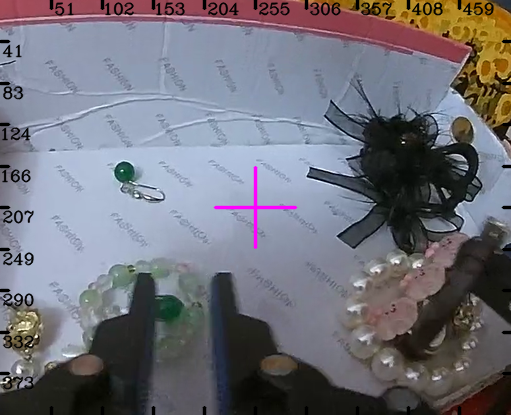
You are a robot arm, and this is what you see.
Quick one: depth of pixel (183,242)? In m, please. 0.168 m
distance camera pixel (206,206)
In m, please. 0.187 m
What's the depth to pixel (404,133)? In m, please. 0.197 m
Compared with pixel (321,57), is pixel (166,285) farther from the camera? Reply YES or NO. NO
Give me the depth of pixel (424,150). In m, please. 0.193 m
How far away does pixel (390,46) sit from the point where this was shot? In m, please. 0.196 m
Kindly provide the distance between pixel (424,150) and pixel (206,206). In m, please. 0.114 m
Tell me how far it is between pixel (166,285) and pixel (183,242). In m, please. 0.023 m
